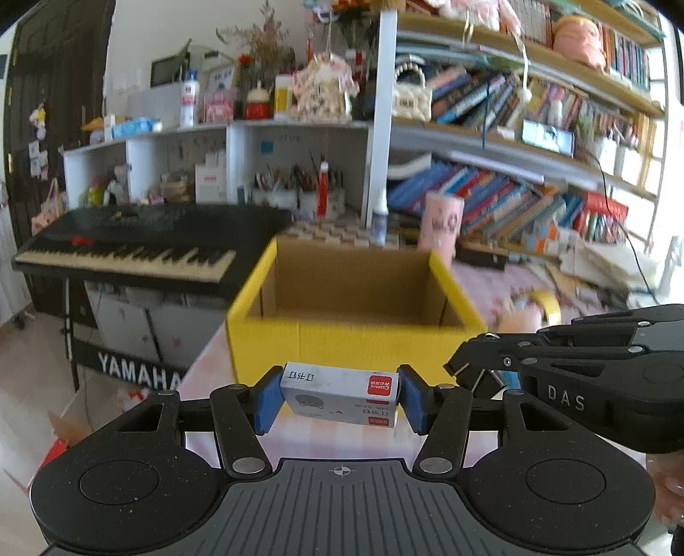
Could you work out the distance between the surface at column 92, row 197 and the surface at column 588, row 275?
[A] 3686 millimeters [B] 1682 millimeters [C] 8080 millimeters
B
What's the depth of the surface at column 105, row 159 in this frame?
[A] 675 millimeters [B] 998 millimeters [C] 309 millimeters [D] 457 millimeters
B
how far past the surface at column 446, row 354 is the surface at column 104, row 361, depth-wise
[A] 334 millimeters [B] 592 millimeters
B
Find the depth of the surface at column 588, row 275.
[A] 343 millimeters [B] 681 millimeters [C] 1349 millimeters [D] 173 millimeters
B
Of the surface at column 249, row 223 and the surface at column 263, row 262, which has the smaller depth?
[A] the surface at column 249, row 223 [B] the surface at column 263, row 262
B
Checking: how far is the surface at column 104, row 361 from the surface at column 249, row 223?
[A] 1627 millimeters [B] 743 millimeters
B
